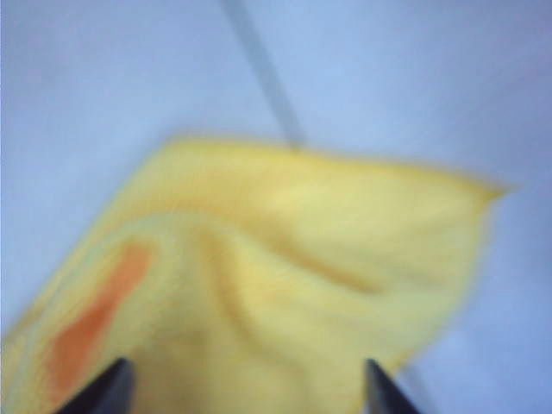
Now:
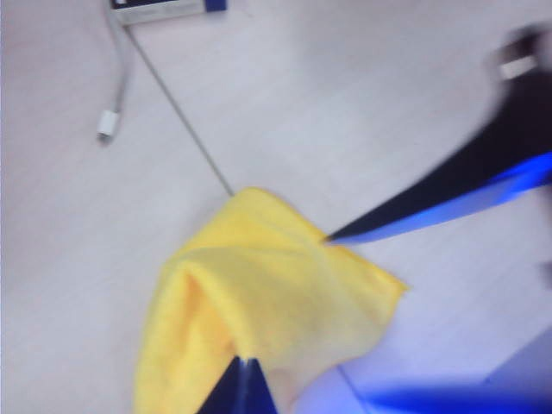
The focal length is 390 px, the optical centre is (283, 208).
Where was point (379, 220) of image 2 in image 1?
moved
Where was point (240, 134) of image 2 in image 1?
out of view
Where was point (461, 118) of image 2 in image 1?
out of view
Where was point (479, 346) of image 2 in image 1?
out of view
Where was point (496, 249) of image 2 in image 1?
out of view
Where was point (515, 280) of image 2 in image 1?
out of view
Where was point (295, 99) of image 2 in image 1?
out of view
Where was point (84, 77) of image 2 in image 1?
out of view
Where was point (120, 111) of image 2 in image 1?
out of view
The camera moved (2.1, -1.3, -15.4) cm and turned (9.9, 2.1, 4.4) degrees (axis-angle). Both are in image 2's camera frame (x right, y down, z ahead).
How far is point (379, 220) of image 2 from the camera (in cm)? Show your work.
In image 1: it moved, so can't triangulate
Depth ≈ 13.7 cm
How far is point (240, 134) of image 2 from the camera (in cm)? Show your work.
In image 1: out of view, so can't triangulate
Depth ≈ 33.7 cm
